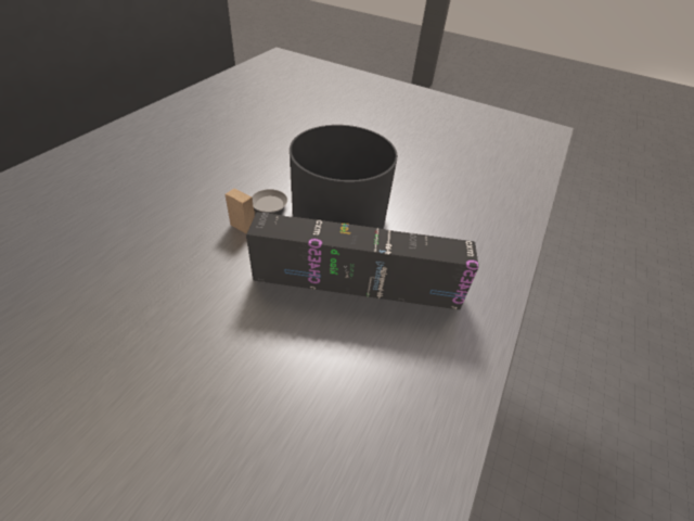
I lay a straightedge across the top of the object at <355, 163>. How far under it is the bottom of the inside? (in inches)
3.9 inches
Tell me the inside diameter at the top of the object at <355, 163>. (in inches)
5.0 inches
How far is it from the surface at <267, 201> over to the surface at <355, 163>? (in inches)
5.3 inches
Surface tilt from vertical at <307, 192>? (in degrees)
1 degree
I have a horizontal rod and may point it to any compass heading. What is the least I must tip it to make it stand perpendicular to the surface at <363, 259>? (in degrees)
0 degrees
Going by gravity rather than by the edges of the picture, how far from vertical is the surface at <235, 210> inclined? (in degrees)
0 degrees
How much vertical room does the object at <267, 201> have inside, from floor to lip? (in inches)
0.3 inches
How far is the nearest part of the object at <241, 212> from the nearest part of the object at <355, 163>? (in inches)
2.0 inches
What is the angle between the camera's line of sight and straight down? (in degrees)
45 degrees
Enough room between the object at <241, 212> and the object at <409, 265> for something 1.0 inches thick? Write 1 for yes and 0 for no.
1
